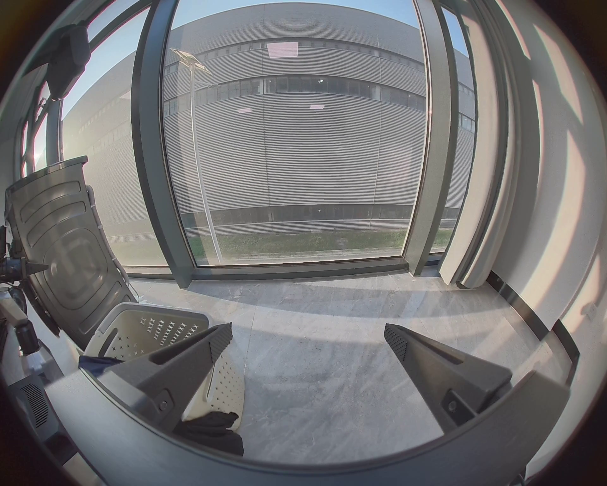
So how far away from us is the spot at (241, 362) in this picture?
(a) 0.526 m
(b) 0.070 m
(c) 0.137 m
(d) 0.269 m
a
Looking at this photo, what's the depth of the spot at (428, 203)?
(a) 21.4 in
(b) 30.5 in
b
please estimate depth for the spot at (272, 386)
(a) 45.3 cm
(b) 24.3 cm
a
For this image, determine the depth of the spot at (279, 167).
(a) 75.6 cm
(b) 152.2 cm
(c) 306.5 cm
a
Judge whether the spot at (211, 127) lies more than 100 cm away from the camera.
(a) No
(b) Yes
a
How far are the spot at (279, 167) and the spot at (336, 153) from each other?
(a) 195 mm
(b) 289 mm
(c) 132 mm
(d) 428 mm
b
